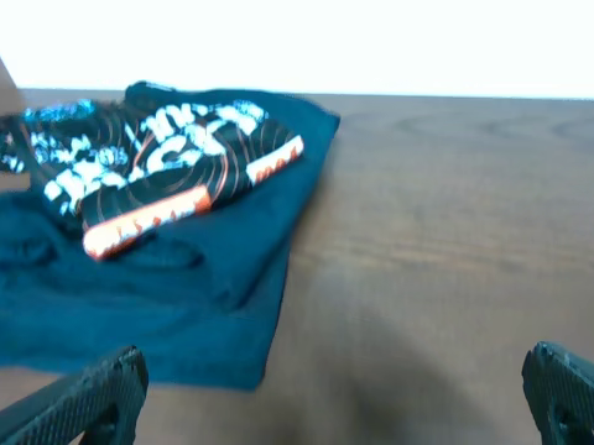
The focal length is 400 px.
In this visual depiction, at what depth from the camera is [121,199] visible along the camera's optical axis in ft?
0.924

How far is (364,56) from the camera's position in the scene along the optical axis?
0.564 m

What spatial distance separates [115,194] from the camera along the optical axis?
285mm

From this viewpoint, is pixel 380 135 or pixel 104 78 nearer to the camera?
pixel 380 135

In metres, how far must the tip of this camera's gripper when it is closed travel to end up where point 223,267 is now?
0.182

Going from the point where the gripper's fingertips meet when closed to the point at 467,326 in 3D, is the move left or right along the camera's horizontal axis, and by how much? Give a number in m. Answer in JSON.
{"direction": "right", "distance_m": 0.119}

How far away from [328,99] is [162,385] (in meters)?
0.444

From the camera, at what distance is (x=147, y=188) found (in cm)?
28.9

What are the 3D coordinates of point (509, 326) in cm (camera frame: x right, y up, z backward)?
(15.9, -7.8, -28.6)

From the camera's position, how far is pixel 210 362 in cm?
26.8

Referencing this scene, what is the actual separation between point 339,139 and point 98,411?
451mm

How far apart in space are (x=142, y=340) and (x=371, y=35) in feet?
1.560

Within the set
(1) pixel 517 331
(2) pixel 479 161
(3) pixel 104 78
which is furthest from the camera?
(3) pixel 104 78

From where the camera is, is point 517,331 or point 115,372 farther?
point 517,331

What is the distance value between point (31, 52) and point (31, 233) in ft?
1.536

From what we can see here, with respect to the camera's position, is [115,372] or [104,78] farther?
[104,78]

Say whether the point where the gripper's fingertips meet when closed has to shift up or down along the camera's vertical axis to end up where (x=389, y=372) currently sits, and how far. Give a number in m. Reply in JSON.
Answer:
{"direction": "down", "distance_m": 0.069}

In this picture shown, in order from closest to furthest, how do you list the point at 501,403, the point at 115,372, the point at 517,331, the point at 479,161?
the point at 115,372 < the point at 501,403 < the point at 517,331 < the point at 479,161

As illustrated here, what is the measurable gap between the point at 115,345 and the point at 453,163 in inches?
14.72

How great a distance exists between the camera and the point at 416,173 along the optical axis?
43.6 centimetres

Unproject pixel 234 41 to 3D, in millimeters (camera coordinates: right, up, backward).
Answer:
(-88, 260, -585)

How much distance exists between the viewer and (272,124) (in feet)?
1.088

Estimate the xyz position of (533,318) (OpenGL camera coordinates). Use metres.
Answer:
(0.181, -0.073, -0.289)

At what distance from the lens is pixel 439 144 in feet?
1.571

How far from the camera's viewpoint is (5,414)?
0.067 metres

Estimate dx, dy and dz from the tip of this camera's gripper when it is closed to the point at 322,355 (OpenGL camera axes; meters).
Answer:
(0.010, -0.060, -0.188)

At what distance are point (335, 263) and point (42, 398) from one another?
0.285m
